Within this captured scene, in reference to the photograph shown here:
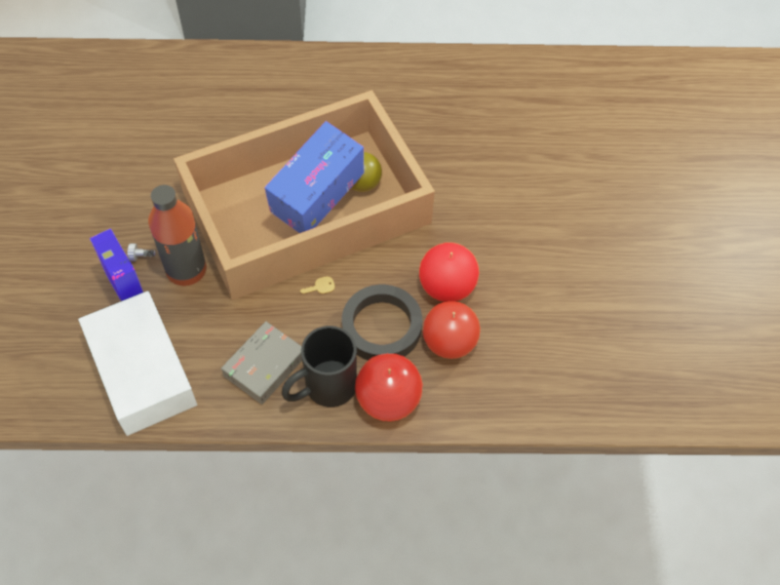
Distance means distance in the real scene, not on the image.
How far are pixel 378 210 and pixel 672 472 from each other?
115.1 cm

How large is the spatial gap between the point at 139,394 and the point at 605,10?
214.4 cm

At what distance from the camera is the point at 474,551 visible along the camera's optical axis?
1.992 metres

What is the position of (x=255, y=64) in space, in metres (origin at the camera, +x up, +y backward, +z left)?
(0.358, -1.502, 0.211)

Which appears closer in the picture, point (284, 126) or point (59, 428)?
point (59, 428)

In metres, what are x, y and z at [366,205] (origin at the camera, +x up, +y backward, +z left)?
(0.125, -1.362, 0.034)

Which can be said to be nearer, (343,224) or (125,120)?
(343,224)

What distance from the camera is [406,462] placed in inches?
82.28

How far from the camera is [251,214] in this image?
4.431 ft

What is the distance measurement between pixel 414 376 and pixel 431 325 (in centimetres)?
8.0

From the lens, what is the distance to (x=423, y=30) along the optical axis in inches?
108.97

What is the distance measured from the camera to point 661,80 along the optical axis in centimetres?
149.9

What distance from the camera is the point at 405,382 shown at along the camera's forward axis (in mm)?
1143

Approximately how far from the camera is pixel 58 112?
4.740 ft

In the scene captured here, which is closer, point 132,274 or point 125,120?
point 132,274

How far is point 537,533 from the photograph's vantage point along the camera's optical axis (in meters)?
2.014

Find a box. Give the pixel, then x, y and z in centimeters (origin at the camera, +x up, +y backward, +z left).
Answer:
(263, 363), at (-8.9, -120.6, 16.0)

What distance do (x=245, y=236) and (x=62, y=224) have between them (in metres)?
0.258
